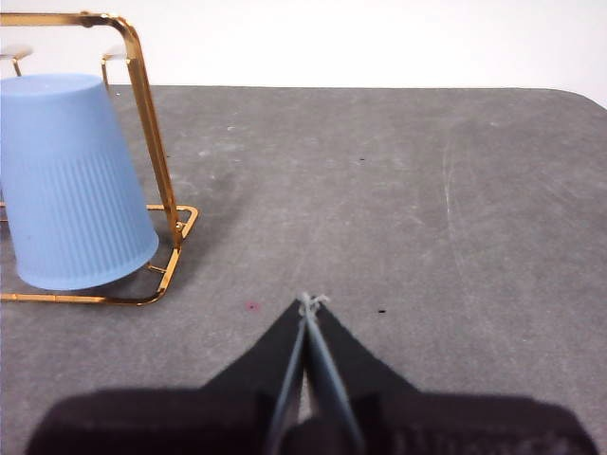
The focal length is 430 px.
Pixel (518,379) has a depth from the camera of 10 in.
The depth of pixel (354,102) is 26 in.
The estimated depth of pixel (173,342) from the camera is 11 in.
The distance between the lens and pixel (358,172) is 18 in.
